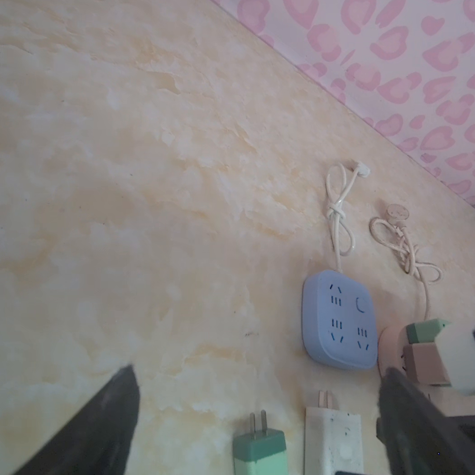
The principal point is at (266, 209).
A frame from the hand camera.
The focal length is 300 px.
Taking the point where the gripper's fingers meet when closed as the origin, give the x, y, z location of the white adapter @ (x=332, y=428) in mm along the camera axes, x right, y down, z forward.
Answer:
(74, 142, 196)
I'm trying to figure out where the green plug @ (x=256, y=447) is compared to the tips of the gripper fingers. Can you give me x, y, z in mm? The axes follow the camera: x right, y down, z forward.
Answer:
(2, 130, 157)
